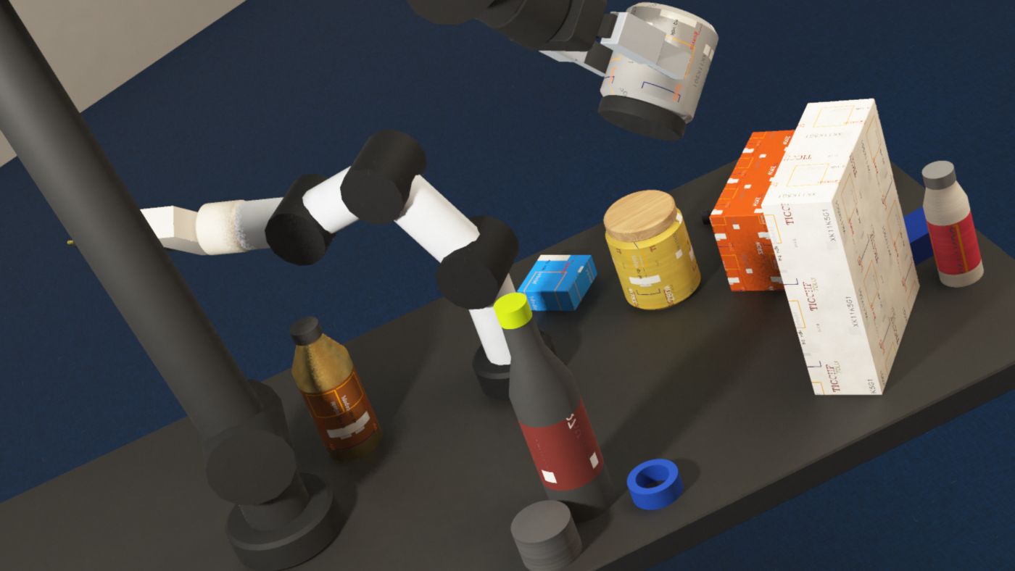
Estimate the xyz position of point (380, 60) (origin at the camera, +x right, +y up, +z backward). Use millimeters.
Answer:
(-261, 464, -4289)

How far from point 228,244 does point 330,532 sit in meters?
0.32

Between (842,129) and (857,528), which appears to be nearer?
(842,129)

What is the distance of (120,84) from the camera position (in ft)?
15.06

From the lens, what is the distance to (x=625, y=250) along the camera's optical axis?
2.10m

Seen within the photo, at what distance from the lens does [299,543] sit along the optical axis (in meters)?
1.96

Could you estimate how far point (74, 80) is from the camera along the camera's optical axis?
4.51 m

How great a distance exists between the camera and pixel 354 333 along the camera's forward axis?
11.348 feet

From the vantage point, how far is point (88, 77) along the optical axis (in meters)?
4.53

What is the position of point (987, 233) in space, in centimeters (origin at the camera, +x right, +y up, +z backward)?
(72.6, 7.8, -314.6)

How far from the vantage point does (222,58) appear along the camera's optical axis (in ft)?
14.90

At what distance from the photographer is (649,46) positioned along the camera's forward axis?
69.67 inches

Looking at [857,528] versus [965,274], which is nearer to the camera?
[965,274]

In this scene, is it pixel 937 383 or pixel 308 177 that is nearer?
pixel 937 383

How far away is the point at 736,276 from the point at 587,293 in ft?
0.57

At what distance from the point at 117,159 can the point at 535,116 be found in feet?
3.10

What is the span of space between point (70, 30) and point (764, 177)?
105.96 inches
